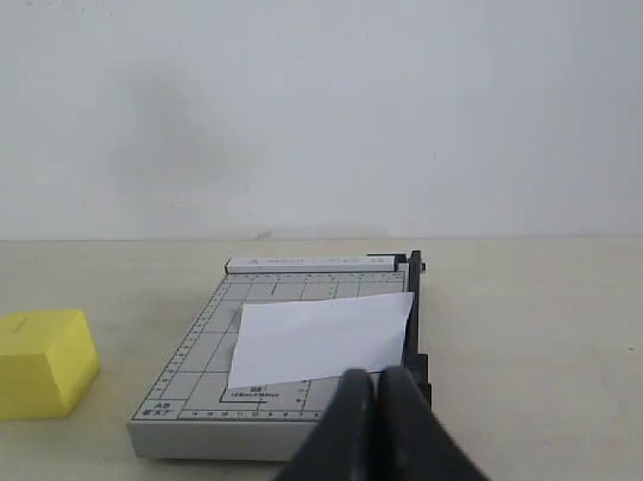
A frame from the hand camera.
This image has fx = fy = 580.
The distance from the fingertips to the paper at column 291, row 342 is 0.341 m.
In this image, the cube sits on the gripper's left.
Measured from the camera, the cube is 0.433 m away.
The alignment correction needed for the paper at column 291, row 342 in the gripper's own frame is 0.063 m to the left and 0.151 m down.
